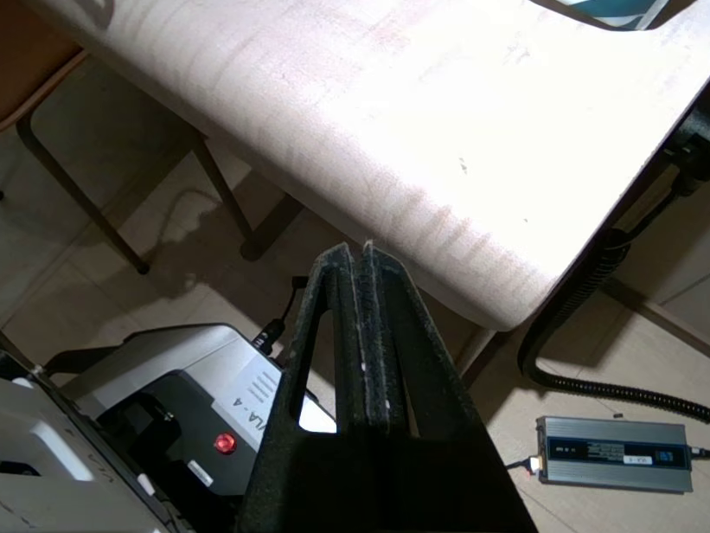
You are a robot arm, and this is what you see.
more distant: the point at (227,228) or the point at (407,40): The point at (227,228)
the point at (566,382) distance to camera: 99.4 cm
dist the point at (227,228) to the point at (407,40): 85.9 cm
